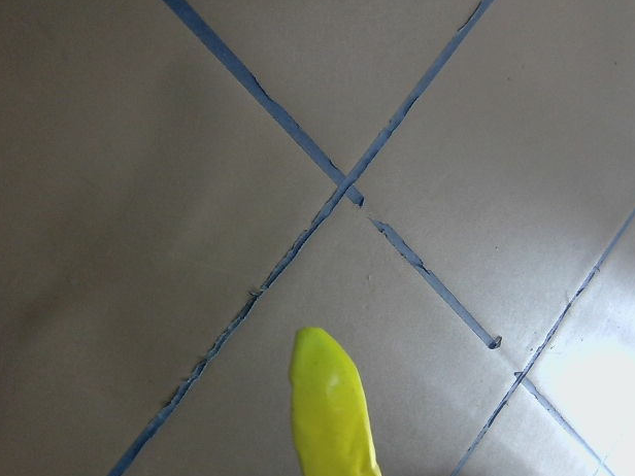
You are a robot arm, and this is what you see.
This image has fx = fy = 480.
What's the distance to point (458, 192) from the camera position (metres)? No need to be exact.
That's 0.45 metres.
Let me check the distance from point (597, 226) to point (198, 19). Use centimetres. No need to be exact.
Roughly 54 centimetres.
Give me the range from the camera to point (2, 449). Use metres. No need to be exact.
It's 0.30 metres away.
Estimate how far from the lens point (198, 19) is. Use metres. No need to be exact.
Its depth is about 0.29 metres.
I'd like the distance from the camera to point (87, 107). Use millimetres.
Around 273 millimetres.
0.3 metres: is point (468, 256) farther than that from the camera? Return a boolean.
true
